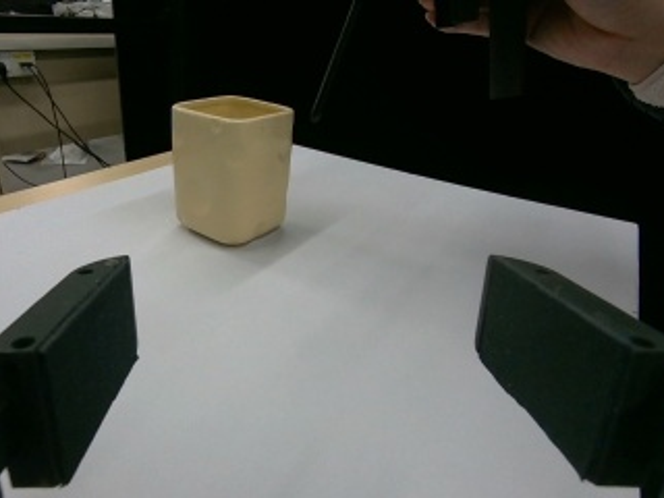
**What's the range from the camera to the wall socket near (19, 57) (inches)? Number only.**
54.9

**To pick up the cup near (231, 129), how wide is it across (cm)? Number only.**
9.7

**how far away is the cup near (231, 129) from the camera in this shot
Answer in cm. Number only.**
33.8

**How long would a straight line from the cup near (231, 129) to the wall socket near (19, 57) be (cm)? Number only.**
139.7

